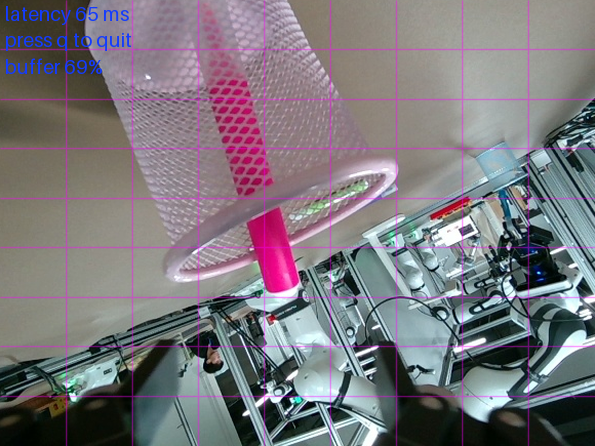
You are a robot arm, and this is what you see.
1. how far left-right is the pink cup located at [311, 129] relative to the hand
13 mm right.
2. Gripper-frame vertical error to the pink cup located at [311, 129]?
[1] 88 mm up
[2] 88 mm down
[1] 88 mm up
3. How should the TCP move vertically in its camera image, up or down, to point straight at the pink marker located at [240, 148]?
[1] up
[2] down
[1] up
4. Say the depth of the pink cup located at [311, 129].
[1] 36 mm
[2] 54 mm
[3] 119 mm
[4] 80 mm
[3] 119 mm
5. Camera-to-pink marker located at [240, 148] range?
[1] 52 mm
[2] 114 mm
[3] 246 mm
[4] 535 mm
[2] 114 mm
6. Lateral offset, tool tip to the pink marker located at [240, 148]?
7 mm left.
